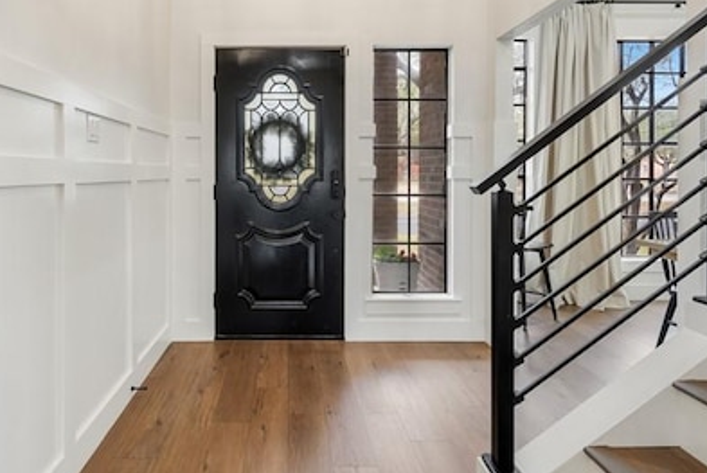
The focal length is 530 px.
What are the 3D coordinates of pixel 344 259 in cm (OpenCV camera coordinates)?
(-7, 14, 365)

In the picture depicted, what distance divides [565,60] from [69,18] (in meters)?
4.18

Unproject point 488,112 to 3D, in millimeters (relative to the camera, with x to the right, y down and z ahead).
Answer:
(876, -831, 3576)

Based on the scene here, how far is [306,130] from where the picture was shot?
353 cm

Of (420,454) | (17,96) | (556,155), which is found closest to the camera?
(17,96)

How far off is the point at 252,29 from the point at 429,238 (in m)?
1.86

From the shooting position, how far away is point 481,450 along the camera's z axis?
2.35m

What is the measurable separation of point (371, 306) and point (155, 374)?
1.45m

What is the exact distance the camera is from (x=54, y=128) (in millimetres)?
1645

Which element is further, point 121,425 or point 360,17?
point 360,17

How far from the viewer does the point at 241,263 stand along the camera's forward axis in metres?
3.59

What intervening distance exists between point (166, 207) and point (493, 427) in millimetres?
2421

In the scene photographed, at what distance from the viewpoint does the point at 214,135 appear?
137 inches

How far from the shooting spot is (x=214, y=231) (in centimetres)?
355

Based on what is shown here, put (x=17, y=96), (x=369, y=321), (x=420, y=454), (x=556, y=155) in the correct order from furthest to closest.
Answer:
1. (x=556, y=155)
2. (x=369, y=321)
3. (x=420, y=454)
4. (x=17, y=96)

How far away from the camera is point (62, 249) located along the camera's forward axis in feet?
5.60

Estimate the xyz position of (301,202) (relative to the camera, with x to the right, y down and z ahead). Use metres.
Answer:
(-0.36, -0.24, 3.57)

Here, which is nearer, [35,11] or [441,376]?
[35,11]

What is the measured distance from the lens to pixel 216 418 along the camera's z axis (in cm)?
249

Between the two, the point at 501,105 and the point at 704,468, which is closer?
the point at 704,468

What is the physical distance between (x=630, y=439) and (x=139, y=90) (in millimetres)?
2514

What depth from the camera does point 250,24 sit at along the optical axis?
3.40 meters

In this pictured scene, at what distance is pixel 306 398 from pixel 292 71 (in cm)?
205
